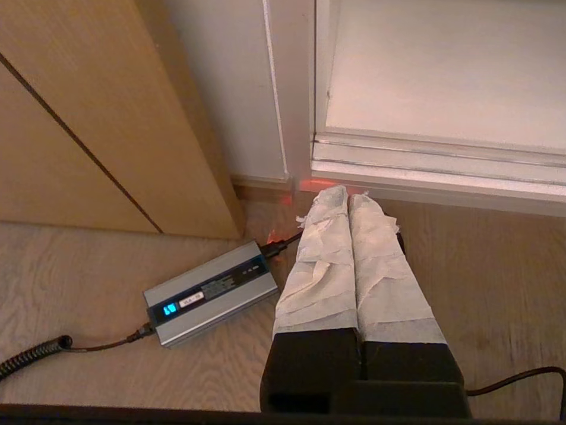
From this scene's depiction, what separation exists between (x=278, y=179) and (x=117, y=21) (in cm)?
46.8

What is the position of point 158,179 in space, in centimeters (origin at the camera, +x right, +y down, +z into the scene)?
(-17.9, -4.8, 56.4)

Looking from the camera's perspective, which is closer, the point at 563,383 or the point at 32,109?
the point at 32,109

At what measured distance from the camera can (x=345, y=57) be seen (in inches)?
34.38

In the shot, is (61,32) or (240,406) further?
(240,406)

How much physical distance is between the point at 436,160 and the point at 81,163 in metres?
0.627

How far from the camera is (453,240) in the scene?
0.752 meters

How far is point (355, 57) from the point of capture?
87.2cm

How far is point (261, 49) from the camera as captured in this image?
0.479m

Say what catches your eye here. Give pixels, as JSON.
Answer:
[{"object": "cable", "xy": [274, 249]}]

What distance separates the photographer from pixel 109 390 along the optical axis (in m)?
0.695

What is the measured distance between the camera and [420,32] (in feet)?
2.932

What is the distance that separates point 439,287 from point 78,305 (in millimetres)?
690

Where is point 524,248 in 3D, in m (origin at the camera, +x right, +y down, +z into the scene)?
(0.481, 0.070, 0.737)

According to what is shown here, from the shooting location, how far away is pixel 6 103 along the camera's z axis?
441mm

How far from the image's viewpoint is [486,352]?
0.658m

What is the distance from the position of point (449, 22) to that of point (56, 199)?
3.031 feet
